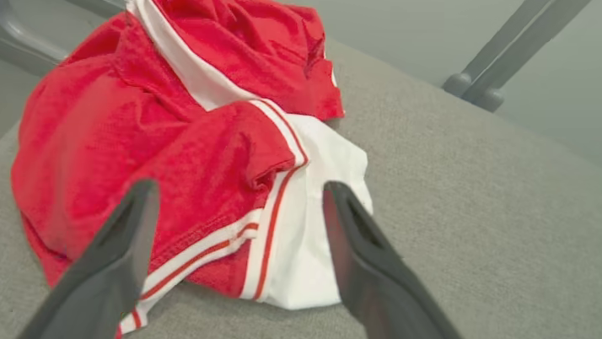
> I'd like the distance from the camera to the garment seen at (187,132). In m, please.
About 0.23m
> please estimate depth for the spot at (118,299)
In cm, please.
About 7cm
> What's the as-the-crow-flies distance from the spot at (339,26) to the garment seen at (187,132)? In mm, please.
About 615mm
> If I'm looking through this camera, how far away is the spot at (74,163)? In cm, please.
About 20cm
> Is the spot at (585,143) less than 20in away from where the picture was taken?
No
